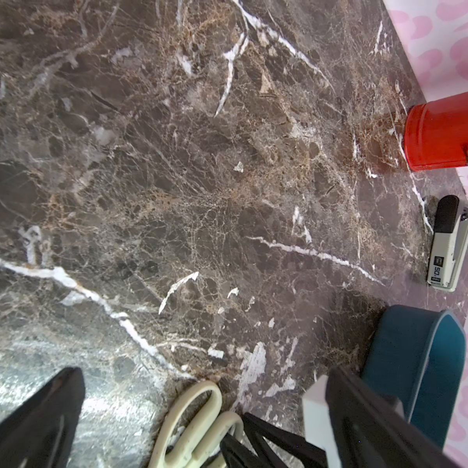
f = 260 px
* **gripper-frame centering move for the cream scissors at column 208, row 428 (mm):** right: 4 and down: 151
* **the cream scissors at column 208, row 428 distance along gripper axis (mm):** 67
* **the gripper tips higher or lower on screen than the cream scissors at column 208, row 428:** higher
